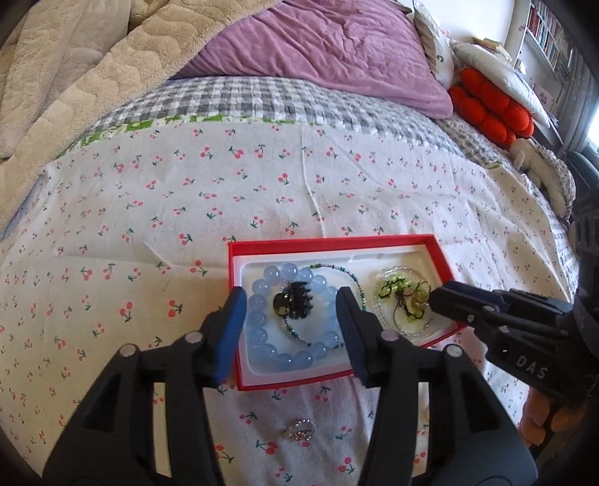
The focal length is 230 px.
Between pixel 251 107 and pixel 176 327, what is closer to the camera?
pixel 176 327

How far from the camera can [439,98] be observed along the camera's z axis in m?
0.488

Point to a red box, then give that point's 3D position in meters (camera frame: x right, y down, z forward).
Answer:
[330, 241], at (0.028, 0.004, 0.161)

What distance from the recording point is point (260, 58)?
379 millimetres

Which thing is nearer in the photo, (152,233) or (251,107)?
(152,233)

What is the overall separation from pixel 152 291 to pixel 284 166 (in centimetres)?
20.0

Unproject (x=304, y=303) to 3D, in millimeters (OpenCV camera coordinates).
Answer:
(9, 43, 141)

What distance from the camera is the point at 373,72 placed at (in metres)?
0.443

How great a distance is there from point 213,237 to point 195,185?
7.7 centimetres

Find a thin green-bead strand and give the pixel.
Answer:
(355, 280)

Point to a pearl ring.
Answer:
(301,430)

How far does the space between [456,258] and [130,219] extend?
0.371 metres

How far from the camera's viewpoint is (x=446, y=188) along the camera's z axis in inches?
12.81

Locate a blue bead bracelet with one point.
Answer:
(258, 321)

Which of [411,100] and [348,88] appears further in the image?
[411,100]

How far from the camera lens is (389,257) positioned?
0.592ft

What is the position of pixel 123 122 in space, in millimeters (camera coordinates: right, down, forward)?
(-245, -167, 244)

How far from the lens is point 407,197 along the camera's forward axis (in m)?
0.268

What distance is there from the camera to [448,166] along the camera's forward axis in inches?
13.07

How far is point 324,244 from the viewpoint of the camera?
16.2 centimetres

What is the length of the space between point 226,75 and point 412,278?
49.9cm
